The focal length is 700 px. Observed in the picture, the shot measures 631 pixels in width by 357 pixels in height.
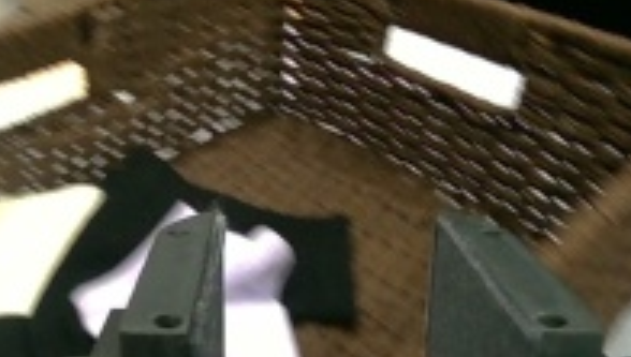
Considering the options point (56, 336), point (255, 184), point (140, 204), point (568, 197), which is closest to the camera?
point (56, 336)

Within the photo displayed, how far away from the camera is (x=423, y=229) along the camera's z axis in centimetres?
39.0

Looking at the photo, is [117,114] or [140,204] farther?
[117,114]

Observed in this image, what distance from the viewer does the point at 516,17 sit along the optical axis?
13.82 inches

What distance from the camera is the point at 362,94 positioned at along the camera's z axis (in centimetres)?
43.0

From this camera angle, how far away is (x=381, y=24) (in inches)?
15.84

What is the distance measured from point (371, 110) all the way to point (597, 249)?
0.216 m

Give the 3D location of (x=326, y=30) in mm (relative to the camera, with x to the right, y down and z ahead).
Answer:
(6, -88, 430)

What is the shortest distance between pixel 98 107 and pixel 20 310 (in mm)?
120

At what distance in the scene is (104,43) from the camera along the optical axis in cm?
35.9

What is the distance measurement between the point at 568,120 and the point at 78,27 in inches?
9.58

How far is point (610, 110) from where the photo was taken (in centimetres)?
33.5

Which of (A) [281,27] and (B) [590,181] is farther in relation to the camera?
(A) [281,27]

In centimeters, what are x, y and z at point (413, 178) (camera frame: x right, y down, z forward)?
(5.8, 0.1, 42.6)

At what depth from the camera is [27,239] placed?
0.327 m

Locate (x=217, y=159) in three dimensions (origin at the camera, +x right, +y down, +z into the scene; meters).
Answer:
(-0.061, -0.012, 0.431)

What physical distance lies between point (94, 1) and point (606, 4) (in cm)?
105.7

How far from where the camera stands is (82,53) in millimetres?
351

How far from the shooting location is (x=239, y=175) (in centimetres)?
42.0

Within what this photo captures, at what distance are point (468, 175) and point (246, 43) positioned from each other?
0.511 feet

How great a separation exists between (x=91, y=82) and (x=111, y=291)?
12.3 centimetres

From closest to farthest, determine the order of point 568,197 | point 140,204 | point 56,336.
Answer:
point 56,336 < point 140,204 < point 568,197

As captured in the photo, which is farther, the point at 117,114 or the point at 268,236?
the point at 117,114
